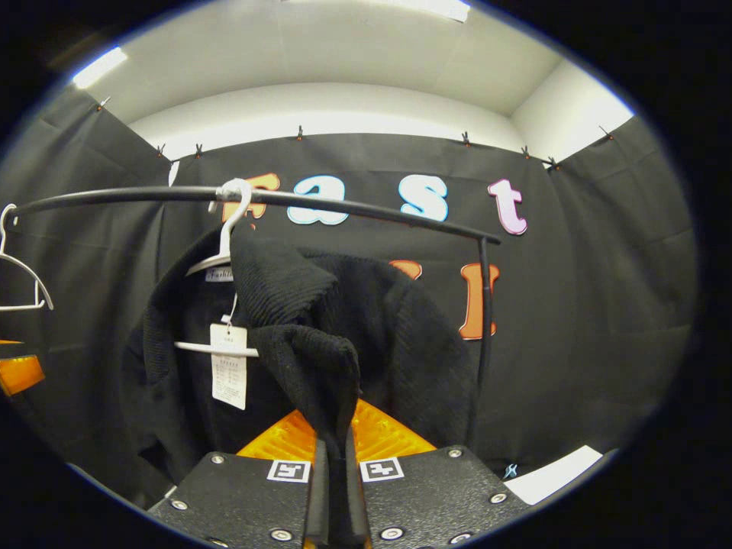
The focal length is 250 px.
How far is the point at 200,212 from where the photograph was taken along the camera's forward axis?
95.2 centimetres

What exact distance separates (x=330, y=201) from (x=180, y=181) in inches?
51.98

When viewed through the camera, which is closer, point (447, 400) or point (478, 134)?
point (447, 400)

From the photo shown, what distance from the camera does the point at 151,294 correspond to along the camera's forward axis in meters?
0.187

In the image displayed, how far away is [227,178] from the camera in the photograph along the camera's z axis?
998 mm

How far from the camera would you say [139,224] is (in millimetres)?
759

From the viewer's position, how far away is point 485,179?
39.08 inches

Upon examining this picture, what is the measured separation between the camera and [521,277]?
0.881 metres

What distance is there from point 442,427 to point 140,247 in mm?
1305

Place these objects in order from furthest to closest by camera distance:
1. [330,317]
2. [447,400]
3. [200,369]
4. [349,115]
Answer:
[349,115], [200,369], [330,317], [447,400]

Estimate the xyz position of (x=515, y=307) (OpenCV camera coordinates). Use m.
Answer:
(0.621, 0.144, 0.857)

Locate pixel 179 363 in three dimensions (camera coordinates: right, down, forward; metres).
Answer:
(-0.214, 0.121, 0.205)

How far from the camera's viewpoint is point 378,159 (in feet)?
3.324

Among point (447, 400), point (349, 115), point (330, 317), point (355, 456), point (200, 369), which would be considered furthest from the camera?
point (349, 115)

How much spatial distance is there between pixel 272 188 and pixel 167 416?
3.433 feet

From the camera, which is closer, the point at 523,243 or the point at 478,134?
the point at 523,243

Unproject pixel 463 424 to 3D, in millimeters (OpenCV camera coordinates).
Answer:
(71, 111, 125)

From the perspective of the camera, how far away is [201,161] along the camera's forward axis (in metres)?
1.040

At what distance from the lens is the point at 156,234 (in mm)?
876

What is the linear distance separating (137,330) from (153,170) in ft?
4.197

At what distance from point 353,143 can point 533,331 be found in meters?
1.277

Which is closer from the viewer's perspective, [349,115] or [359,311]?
[359,311]

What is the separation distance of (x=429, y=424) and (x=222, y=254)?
260 millimetres
